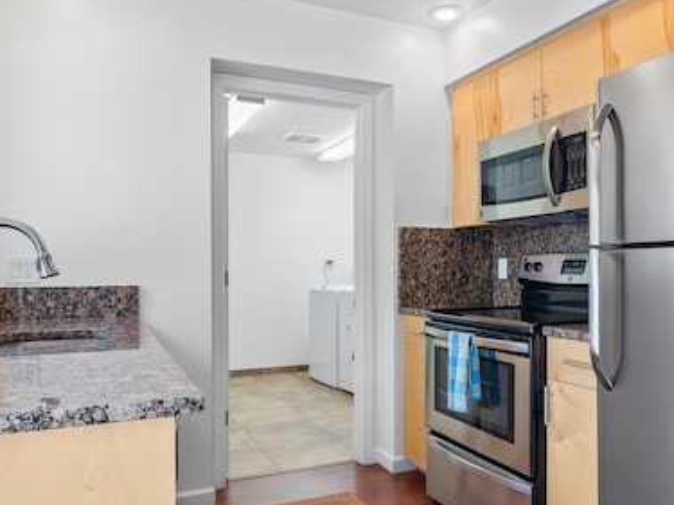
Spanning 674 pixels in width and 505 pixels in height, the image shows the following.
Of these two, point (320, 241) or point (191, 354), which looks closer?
point (191, 354)

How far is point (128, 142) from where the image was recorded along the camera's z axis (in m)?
2.83

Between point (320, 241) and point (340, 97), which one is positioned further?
point (320, 241)

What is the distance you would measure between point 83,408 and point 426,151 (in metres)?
2.69

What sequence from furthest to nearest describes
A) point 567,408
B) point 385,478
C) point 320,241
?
point 320,241 → point 385,478 → point 567,408

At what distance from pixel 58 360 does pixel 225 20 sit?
207 cm

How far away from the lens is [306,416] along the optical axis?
180 inches

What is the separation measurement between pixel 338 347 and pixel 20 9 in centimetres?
358

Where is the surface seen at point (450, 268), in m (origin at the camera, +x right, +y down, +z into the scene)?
(0.65, 0.09, 3.38)

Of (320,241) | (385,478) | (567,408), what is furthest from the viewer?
(320,241)

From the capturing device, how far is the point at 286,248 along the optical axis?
21.3 feet

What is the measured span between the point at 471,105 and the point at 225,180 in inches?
54.0

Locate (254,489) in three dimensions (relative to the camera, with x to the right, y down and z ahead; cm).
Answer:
(-41, 120, 308)

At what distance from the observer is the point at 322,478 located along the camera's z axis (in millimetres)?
3216

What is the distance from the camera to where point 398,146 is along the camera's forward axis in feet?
10.8

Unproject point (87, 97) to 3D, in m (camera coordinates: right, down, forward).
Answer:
(-1.09, -0.68, 2.77)

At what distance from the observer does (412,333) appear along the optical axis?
3.18 meters

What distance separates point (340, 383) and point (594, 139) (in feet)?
13.1

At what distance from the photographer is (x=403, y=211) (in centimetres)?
330

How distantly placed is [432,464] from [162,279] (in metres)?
1.54

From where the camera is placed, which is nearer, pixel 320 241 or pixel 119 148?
pixel 119 148

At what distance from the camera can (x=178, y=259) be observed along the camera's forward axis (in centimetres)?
289

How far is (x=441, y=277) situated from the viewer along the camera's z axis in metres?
3.36
